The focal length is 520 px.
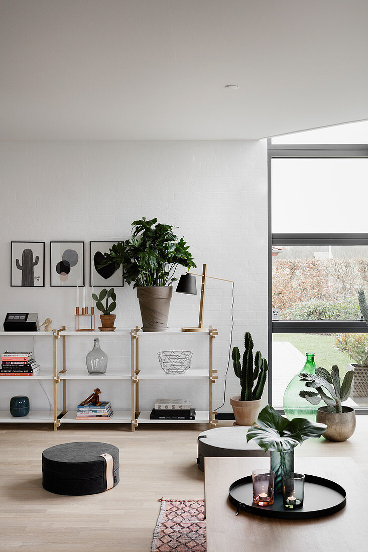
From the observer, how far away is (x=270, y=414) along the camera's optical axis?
6.89ft

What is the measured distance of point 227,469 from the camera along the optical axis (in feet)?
8.11

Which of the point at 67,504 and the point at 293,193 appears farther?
the point at 293,193

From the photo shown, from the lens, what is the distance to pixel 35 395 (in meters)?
4.84

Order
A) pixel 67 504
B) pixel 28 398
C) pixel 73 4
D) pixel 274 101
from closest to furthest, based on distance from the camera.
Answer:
pixel 73 4 < pixel 67 504 < pixel 274 101 < pixel 28 398

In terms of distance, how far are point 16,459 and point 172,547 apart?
172cm

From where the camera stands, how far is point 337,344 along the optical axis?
490 cm

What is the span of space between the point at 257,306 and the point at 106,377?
1.52 metres

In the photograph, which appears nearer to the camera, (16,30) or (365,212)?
(16,30)

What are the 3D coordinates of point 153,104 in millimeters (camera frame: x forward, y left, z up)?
(3830, 223, 1270)

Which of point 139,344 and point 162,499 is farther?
point 139,344

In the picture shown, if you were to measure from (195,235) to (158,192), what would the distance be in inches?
20.8

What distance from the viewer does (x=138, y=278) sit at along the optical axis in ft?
14.6

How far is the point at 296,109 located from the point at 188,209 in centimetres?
138

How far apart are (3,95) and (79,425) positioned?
2.81 m

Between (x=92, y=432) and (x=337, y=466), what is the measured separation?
8.14 ft

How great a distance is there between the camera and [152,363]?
191 inches

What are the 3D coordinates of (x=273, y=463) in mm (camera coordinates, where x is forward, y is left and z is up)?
(2074, -359, -754)

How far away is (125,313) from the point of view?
4828 mm

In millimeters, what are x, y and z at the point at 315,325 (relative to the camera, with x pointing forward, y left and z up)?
(4883, -1238, -467)

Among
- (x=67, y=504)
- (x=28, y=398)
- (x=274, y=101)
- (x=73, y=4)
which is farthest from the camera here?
(x=28, y=398)

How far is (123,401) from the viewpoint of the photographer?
15.9 feet

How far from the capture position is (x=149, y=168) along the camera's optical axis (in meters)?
4.84
